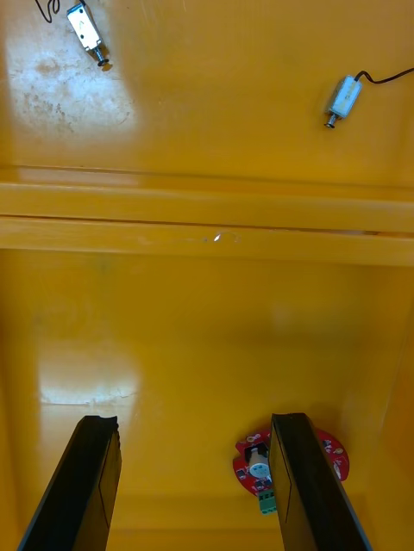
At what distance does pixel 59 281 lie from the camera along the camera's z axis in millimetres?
229

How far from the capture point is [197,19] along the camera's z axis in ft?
0.616

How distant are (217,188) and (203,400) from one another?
0.543 ft

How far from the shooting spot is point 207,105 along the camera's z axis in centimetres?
20.1

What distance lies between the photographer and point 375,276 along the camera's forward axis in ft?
0.780

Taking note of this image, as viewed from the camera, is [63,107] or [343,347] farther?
[343,347]

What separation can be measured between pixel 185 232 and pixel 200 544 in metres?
0.297

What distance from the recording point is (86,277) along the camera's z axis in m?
0.229

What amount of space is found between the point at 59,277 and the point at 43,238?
78mm

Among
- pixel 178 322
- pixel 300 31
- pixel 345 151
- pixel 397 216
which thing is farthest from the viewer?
pixel 178 322

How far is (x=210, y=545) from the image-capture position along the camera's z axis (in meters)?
0.297

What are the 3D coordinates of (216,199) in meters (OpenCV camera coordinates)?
(0.008, -0.031, 0.154)

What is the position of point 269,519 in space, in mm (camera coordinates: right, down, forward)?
(64, 228, 302)

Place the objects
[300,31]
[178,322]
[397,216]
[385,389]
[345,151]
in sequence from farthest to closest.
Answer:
1. [385,389]
2. [178,322]
3. [345,151]
4. [300,31]
5. [397,216]

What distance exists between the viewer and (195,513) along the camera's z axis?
0.296 meters

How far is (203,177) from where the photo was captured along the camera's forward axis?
21.3 cm

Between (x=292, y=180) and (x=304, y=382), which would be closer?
(x=292, y=180)

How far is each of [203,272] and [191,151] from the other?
0.079m

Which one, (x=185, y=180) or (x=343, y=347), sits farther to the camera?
(x=343, y=347)

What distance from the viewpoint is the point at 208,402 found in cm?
26.3

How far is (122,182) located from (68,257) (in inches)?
2.82

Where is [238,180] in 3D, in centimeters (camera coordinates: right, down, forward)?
(2.5, -5.5, 21.4)

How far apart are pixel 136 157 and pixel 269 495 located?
285 mm
